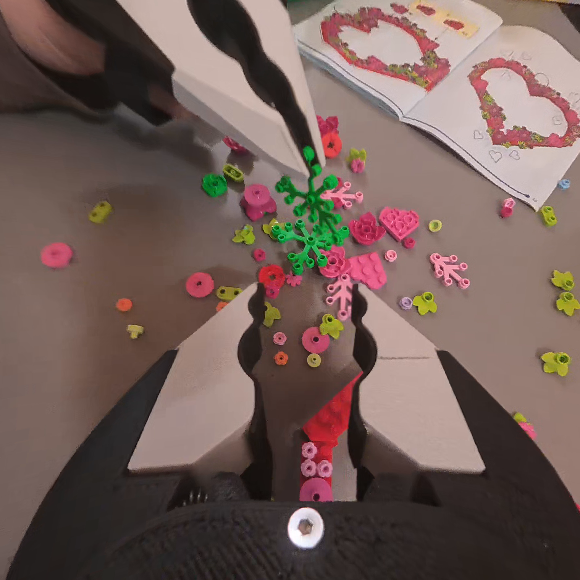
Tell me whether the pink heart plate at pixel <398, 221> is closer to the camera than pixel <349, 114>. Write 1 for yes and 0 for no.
1
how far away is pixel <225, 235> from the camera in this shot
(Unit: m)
I'd say 0.204 m.
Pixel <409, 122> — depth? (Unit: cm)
It's 24.5 cm away.
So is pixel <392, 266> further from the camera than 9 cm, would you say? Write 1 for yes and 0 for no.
1
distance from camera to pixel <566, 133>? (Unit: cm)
Somewhere near 24.9 cm.
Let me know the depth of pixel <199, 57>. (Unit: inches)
Roughly 5.0 in.
